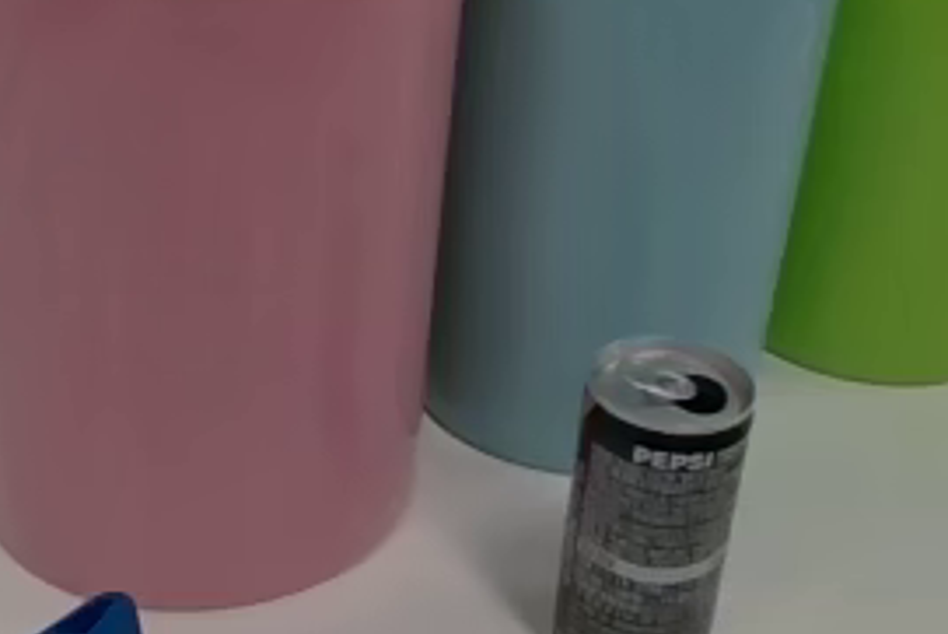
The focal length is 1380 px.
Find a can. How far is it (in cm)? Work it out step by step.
Pixel: (659, 457)
Edge pixels: (572, 501), (730, 531)
Apparent span = sqrt((730 - 572)^2 + (531 - 501)^2) = 161 px
Physical span ≈ 5.0 cm
Distance from the camera = focal length * physical span / apparent span = 1380 * 5.0 / 161 = 42.9 cm
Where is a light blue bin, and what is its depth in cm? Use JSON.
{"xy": [638, 75], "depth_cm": 47.2}
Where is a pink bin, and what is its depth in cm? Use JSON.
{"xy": [201, 152], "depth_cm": 37.8}
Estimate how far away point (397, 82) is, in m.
0.41
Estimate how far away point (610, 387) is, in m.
0.41
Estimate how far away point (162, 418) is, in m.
0.41
